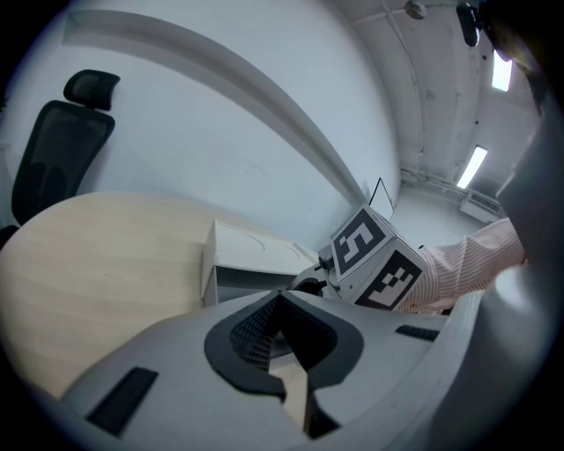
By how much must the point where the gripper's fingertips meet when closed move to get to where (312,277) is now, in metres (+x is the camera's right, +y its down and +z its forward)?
(0.039, 0.026, 0.077)

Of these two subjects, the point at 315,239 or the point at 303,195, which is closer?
the point at 303,195

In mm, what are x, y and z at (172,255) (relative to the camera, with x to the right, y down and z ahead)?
(-215, 64, 216)

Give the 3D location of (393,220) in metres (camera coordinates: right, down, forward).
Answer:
(3.061, -0.077, 2.985)

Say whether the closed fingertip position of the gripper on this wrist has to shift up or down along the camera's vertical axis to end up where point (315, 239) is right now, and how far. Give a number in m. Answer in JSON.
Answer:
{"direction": "down", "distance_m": 0.124}

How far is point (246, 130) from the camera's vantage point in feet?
2.20

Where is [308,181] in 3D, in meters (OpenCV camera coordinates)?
(0.238, -0.364, 1.092)

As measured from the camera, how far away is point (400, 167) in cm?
234.9

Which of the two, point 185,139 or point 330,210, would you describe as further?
point 330,210

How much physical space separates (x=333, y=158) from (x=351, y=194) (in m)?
0.71

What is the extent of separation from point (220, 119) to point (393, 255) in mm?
865

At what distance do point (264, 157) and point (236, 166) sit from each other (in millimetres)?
197

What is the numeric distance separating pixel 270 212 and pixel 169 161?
0.72m

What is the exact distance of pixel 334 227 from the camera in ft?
5.34

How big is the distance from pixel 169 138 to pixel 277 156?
2.109 feet

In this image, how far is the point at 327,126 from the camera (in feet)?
2.63

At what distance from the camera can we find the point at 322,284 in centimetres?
16.9

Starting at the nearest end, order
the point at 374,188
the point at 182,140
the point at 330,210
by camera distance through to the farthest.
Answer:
the point at 182,140 < the point at 330,210 < the point at 374,188

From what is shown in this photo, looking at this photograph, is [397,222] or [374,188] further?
[397,222]

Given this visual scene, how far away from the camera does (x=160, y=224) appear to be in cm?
28.2

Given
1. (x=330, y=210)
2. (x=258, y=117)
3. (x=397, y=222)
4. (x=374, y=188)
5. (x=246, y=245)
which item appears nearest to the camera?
(x=246, y=245)

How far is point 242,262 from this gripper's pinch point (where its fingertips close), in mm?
118

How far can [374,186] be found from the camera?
1.65 metres

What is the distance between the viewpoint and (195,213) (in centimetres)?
47.8

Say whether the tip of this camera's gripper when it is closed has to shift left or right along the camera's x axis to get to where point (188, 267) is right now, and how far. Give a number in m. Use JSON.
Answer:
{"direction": "left", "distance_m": 0.186}

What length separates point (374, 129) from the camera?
1189 mm

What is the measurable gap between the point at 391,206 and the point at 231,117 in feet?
8.04
